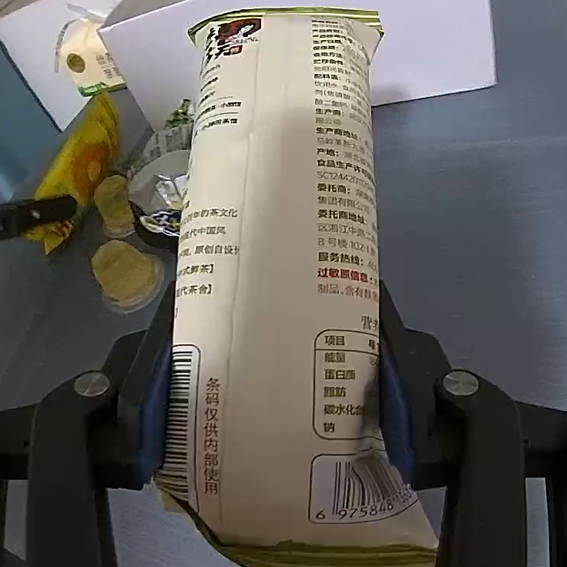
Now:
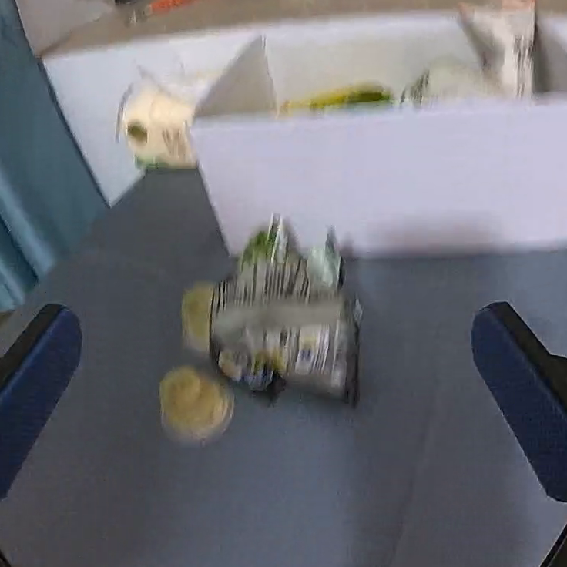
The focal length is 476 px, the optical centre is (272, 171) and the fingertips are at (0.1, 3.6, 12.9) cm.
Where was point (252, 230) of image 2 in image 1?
[169, 114]
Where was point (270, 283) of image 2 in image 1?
[174, 142]
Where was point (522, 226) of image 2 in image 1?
[425, 70]
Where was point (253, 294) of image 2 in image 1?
[159, 154]
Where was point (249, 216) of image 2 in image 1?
[165, 102]
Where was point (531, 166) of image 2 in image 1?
[415, 7]
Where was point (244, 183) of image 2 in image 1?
[154, 69]
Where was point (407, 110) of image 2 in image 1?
out of view
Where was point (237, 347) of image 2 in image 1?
[155, 206]
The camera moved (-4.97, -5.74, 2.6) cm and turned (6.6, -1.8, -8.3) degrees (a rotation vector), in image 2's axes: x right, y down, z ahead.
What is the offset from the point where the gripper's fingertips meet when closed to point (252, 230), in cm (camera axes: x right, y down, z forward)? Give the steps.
In image 1: (169, 114)
Lens distortion: small
Without the rotation = (169, 114) rotated by (-6.6, 1.8, 8.3) degrees = (191, 156)
Parallax in y = 156 - 230 = -74 px
Pixels from centre = 156 - 171 = -15 px
Depth = (focal length * move down - pixels from centre * move ahead) / parallax = (476 * (-5.74) - (-15) * 2.6) / (-74) = (-2732.24 - (-39)) / (-74) = -2693.24 / (-74) = 36.4 cm
Right of the camera = (x - centre x) * depth / focal length = (252 - 272) * 36.4 / 476 = -1.5 cm
Down from the camera = (y - centre y) * depth / focal length = (230 - 171) * 36.4 / 476 = 4.5 cm
From the fingertips = (right, down, depth) - fingertips = (-1.5, 4.5, 36.4) - (0.1, 3.6, 12.9) = (-1.6, 0.9, 23.5) cm
Between the fingers? no
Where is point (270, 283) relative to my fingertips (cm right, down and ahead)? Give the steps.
In image 1: (174, 142)
Lens distortion: small
Without the rotation = (174, 142) rotated by (-6.6, 1.8, 8.3) degrees = (191, 184)
Parallax in y = 184 - 283 = -99 px
Pixels from centre = 184 - 171 = 13 px
Depth = (focal length * move down - pixels from centre * move ahead) / parallax = (476 * (-5.74) - 13 * 2.6) / (-99) = (-2732.24 - 33.8) / (-99) = -2766.04 / (-99) = 27.9 cm
Right of the camera = (x - centre x) * depth / focal length = (270 - 272) * 27.9 / 476 = -0.1 cm
Down from the camera = (y - centre y) * depth / focal length = (283 - 171) * 27.9 / 476 = 6.6 cm
From the fingertips = (right, down, depth) - fingertips = (-0.1, 6.6, 27.9) - (0.1, 3.6, 12.9) = (-0.2, 3.0, 15.0) cm
Between the fingers? no
